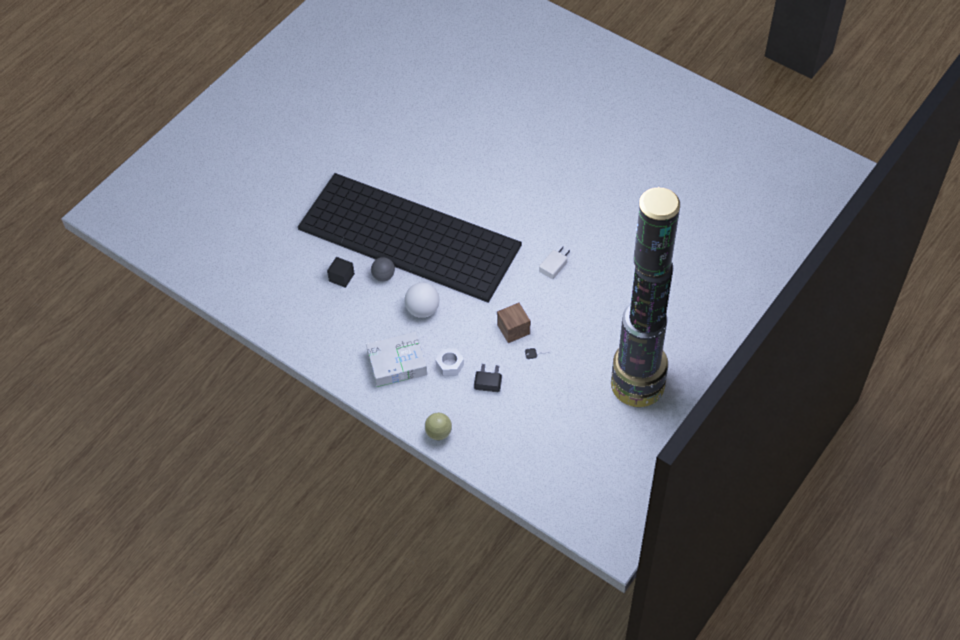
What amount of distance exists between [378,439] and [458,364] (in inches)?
31.61

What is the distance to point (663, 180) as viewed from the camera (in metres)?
2.483

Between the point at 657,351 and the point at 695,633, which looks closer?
the point at 657,351

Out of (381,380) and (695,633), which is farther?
(695,633)

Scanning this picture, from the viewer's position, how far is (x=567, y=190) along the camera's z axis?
247.5 cm

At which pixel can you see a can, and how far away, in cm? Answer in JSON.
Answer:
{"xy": [639, 349], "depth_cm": 210.8}

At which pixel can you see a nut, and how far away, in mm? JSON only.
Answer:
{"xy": [451, 368], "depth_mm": 2254}

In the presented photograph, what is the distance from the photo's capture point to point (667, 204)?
1.869 meters

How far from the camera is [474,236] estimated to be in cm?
240.5

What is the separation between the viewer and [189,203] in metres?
2.476

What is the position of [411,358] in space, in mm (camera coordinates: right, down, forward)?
(-108, 60, 2257)

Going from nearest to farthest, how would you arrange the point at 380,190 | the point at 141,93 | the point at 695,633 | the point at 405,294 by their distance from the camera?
1. the point at 405,294
2. the point at 380,190
3. the point at 695,633
4. the point at 141,93

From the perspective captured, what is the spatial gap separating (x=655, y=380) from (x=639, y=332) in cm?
12.8

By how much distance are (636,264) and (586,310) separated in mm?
376

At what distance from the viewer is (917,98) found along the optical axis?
138.63 inches

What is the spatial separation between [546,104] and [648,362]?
0.650 m

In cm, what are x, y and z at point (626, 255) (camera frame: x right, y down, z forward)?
(24.4, -10.7, 239.5)

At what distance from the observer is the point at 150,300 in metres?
3.231

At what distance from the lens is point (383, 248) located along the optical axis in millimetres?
2393
